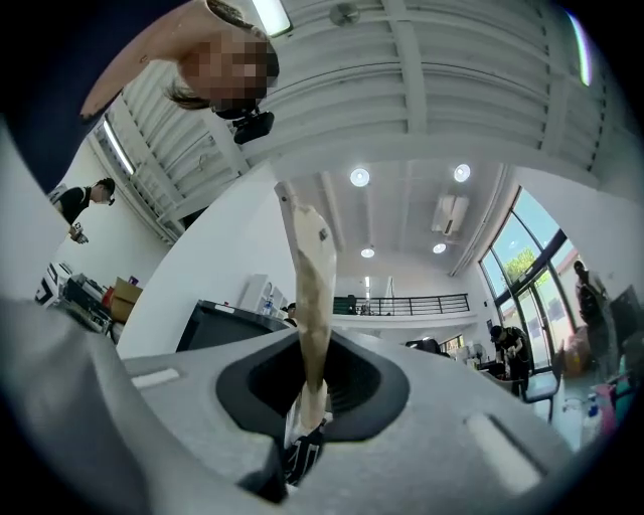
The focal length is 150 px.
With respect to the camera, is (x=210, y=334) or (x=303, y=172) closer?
(x=210, y=334)

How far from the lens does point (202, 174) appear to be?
1731 mm

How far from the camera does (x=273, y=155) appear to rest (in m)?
1.50

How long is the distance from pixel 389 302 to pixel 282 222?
486.3cm

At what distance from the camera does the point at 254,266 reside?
2.31 meters

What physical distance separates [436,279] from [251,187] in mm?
6857

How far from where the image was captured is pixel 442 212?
3.83 meters

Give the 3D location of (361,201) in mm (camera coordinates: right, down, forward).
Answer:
(1537, -1964, 5262)

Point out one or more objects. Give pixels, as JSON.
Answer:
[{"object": "tan strip", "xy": [312, 282]}]

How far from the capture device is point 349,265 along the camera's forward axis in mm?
6568

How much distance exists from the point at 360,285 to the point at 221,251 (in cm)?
601.1

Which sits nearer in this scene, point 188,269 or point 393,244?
point 188,269

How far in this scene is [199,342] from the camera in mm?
600

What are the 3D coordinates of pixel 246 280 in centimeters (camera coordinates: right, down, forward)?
(-108.8, 36.4, 212.0)

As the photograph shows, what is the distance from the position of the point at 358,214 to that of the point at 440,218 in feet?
9.44

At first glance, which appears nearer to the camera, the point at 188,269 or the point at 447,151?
the point at 188,269

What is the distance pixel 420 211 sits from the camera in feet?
15.33

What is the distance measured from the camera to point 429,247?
5474 mm
